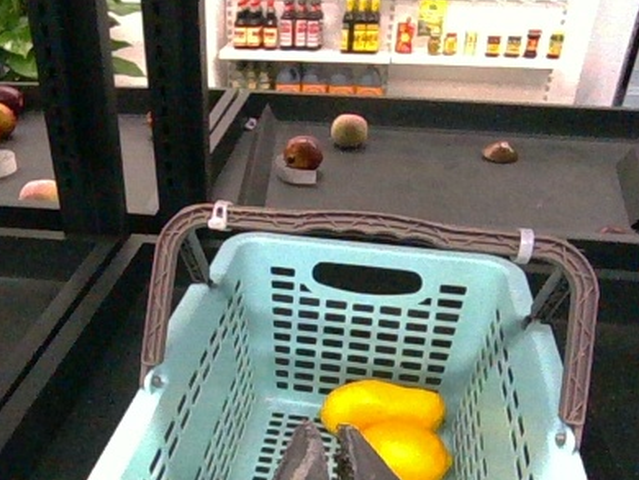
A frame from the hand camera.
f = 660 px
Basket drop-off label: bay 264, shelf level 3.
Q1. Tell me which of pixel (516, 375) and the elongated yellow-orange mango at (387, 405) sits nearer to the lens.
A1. Pixel (516, 375)

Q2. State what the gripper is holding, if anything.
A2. The gripper does not appear to be holding anything.

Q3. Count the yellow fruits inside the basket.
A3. Two yellow fruits

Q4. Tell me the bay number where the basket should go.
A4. The basket should go to bay 264.

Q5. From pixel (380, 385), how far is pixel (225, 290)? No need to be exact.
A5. 189mm

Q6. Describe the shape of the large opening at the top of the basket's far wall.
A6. It is a wide, rounded oblong slot.

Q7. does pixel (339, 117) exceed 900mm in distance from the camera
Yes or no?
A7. Yes

